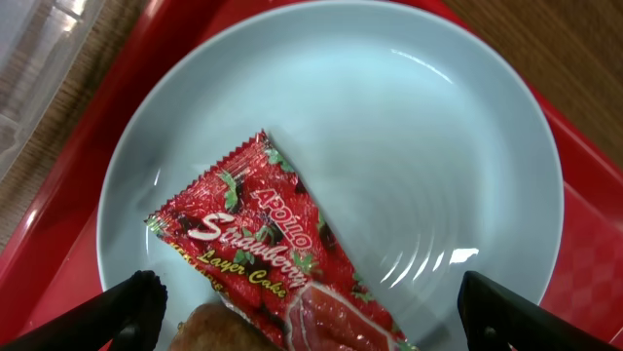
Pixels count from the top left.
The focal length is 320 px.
Q: How far in the gripper's pointing direction does the red wrapper located at (243, 224) lie beyond the fingertips?
A: 3.0 centimetres
Q: Using the camera on my hand, how far up or down is the red wrapper located at (243, 224) from where I point?
A: up by 0.2 centimetres
Q: The red wrapper located at (243, 224) sideways from the fingers: how far?
A: left by 2.5 centimetres
